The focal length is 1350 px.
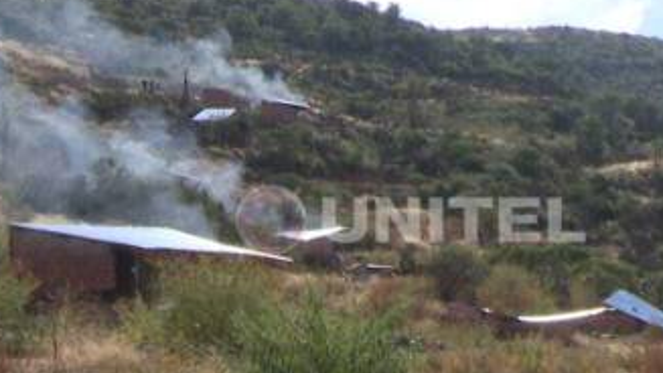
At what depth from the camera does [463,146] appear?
5400cm

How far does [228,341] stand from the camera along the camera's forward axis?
46.3ft

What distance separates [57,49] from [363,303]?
162 feet

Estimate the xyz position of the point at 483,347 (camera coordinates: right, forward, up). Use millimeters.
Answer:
(2182, 19236, -2312)

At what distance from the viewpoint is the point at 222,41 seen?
72.8 m

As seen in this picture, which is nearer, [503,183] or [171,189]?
[171,189]

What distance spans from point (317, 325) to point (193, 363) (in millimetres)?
2679

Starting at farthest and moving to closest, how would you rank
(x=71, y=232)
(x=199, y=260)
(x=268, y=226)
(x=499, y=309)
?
(x=268, y=226)
(x=499, y=309)
(x=71, y=232)
(x=199, y=260)

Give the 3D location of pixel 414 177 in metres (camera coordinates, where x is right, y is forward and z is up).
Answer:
(3.14, 50.99, 0.34)

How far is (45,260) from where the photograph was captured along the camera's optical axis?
22.5 metres

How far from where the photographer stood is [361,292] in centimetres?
2452

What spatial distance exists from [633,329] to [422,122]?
32641mm

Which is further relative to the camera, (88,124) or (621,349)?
(88,124)

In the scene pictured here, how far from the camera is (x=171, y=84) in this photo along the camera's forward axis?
205 ft

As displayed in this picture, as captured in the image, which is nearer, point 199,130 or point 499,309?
point 499,309

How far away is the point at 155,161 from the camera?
44.4 m

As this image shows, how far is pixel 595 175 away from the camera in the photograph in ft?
183

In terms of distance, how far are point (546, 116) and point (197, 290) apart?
5429 cm

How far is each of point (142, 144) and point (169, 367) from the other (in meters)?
36.0

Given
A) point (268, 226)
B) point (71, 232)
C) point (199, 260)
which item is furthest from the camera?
point (268, 226)

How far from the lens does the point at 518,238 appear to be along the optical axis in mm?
42995

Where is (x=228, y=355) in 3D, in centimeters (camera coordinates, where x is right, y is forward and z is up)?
(-97, 1273, -159)

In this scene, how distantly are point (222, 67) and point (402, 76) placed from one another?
13.1m
